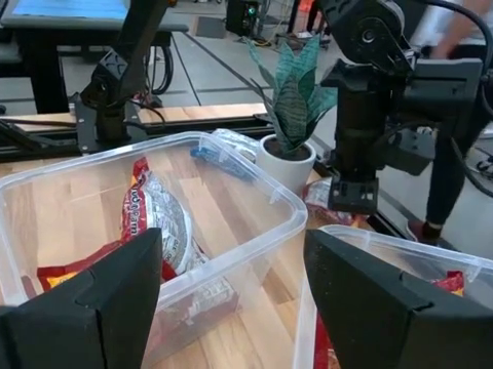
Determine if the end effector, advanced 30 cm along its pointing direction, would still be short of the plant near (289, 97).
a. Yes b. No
a
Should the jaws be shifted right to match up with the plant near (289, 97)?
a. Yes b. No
a
